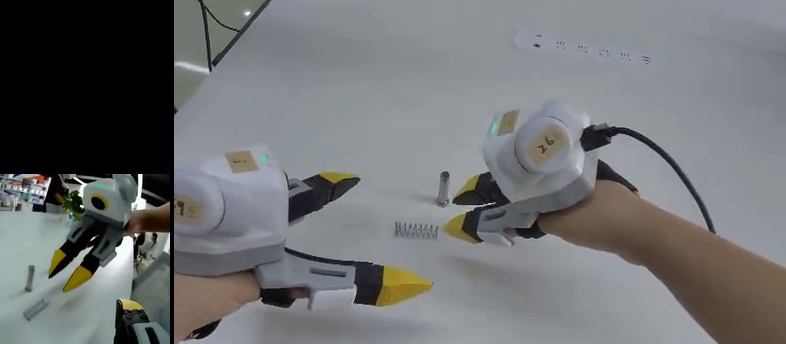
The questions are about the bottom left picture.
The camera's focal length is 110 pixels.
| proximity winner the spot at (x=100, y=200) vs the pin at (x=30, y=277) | The spot at (x=100, y=200). |
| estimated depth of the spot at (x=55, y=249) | 41cm. |
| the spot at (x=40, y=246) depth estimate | 39cm. |
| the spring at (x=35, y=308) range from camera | 16cm. |
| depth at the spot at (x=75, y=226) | 19cm. |
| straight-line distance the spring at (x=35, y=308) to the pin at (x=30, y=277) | 6cm. |
